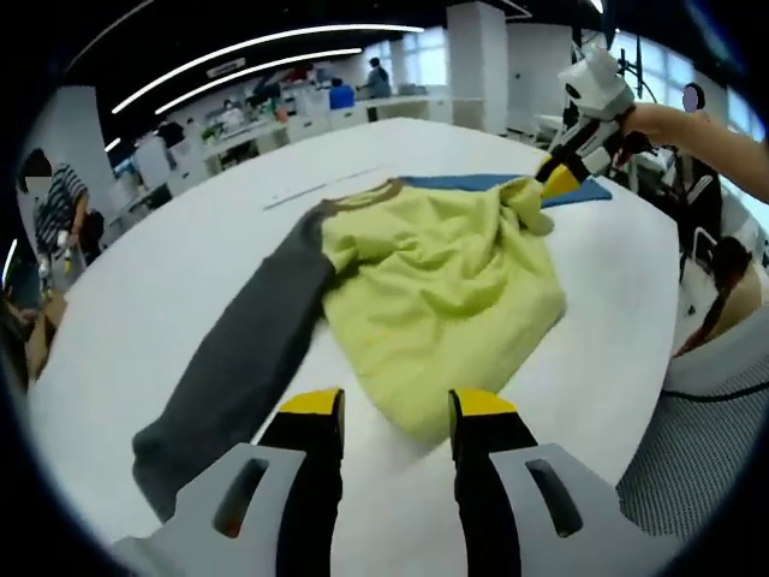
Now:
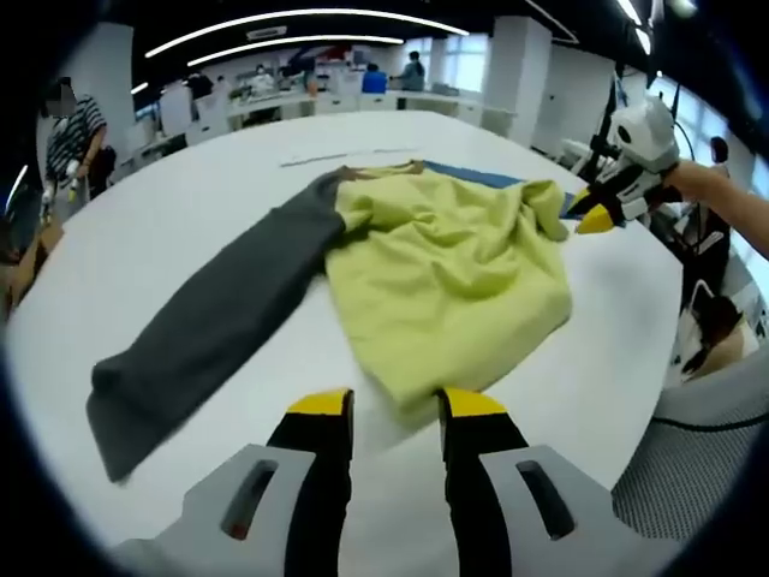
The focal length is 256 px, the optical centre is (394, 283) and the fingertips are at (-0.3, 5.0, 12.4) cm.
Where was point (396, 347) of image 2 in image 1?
[400, 377]
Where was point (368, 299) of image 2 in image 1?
[368, 337]
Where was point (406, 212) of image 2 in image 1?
[389, 242]
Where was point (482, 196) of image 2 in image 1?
[461, 205]
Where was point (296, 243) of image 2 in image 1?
[293, 291]
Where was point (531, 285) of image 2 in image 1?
[521, 290]
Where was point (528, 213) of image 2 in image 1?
[508, 215]
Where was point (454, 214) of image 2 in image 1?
[437, 232]
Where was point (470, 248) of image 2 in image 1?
[456, 267]
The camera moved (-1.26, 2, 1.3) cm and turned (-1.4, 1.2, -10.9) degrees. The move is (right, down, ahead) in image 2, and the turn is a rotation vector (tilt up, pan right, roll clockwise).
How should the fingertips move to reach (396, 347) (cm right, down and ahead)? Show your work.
In image 1: (400, 377)
Lens distortion: too large to triangulate
Estimated depth ≈ 15.7 cm
Right of the camera = (x - centre x) * depth / focal length = (396 - 394) * 15.7 / 256 = 0.1 cm
Down from the camera = (y - centre y) * depth / focal length = (347 - 283) * 15.7 / 256 = 3.9 cm
From the fingertips = (right, down, depth) - fingertips = (0.1, 3.9, 15.7) - (-0.3, 5.0, 12.4) = (0.4, -1.1, 3.3) cm
Would closing now pinch that exact spot? no
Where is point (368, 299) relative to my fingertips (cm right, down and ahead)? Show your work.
In image 1: (368, 337)
Lens distortion: small
Corrected for the turn = (368, 337) rotated by (1.4, -1.2, 10.9) degrees = (354, 324)
Parallax in y = 324 - 299 = 25 px
Pixels from centre = 324 - 283 = 41 px
Depth = (focal length * move down - pixels from centre * move ahead) / parallax = (256 * 2 - 41 * 1.3) / 25 = (512 - 53.3) / 25 = 458.7 / 25 = 18.3 cm
Right of the camera = (x - centre x) * depth / focal length = (368 - 394) * 18.3 / 256 = -1.9 cm
Down from the camera = (y - centre y) * depth / focal length = (299 - 283) * 18.3 / 256 = 1.1 cm
From the fingertips = (right, down, depth) - fingertips = (-1.9, 1.1, 18.3) - (-0.3, 5.0, 12.4) = (-1.6, -3.9, 5.9) cm
Would closing now pinch that exact spot? no
